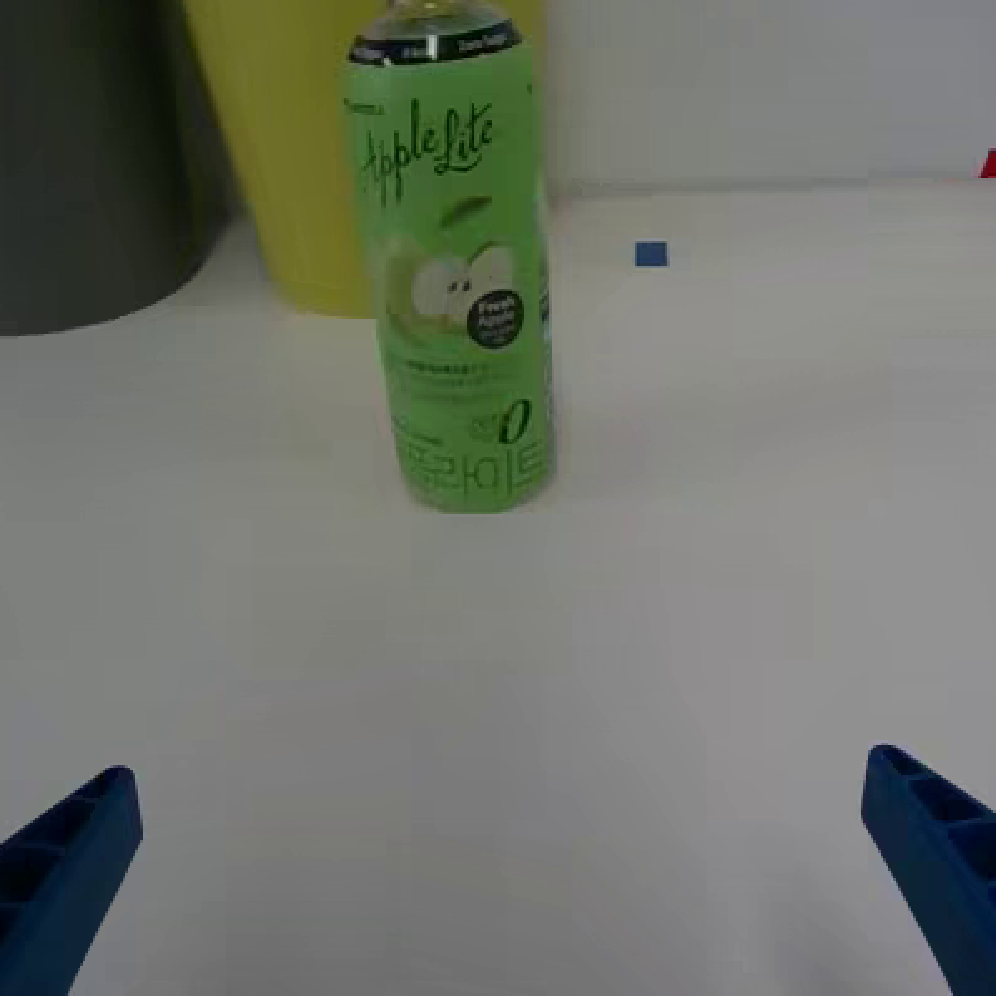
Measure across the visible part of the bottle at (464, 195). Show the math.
True size ≈ 5.9 cm
Opposite edges: (357, 205), (539, 188)
Size in the image = √((539 - 357)² + (205 - 188)²) = 183 px
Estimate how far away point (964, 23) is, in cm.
59.2
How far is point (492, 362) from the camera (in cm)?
33.7
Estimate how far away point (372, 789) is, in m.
0.270
